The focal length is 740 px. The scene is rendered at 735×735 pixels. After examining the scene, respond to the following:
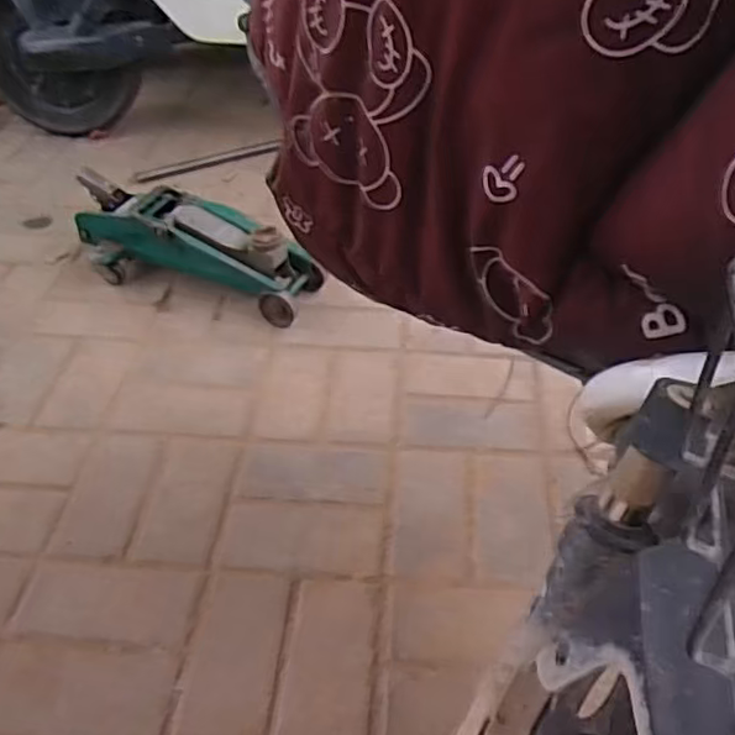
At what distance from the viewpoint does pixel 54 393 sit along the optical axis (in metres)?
1.087

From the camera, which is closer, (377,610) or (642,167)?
(642,167)

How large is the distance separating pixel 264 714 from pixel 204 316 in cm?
66.0

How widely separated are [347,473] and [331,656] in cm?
25.4

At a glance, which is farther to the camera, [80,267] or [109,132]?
[109,132]

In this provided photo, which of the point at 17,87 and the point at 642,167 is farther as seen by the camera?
the point at 17,87

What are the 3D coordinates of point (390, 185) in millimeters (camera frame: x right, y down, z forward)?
(19, -145, 594)

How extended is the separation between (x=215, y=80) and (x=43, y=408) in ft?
3.924

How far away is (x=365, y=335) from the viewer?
116.1 cm

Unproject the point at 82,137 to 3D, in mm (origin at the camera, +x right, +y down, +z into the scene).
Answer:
(-693, -558, 1804)

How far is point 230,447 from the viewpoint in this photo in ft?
3.238

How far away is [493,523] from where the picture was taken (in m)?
0.893

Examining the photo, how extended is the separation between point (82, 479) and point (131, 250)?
483 mm

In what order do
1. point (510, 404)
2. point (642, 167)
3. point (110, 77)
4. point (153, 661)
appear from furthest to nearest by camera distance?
1. point (110, 77)
2. point (510, 404)
3. point (153, 661)
4. point (642, 167)

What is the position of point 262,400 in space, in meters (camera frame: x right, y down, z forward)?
(-0.149, 0.047, 1.056)

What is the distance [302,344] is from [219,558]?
0.390 metres

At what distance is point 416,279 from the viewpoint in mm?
663

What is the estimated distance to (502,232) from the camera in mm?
549

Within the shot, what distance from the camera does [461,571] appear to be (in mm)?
835

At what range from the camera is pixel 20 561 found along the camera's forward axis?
0.852 meters

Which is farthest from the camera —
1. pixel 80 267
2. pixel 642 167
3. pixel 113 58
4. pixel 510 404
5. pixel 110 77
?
pixel 110 77

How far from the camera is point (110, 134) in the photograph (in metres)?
1.815

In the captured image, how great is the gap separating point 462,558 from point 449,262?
0.386 metres
